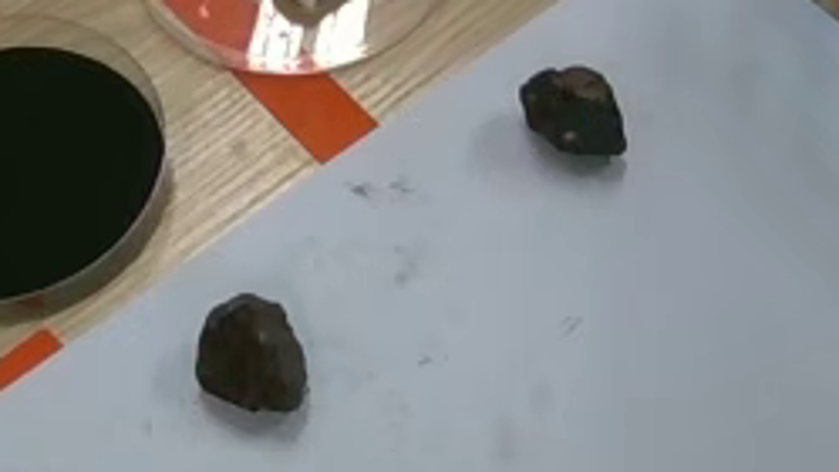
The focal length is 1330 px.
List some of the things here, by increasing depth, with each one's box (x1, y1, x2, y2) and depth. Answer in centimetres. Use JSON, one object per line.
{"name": "dark brown rock", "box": [195, 293, 307, 415], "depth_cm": 30.8}
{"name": "dark brown rock", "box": [519, 67, 627, 158], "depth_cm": 33.6}

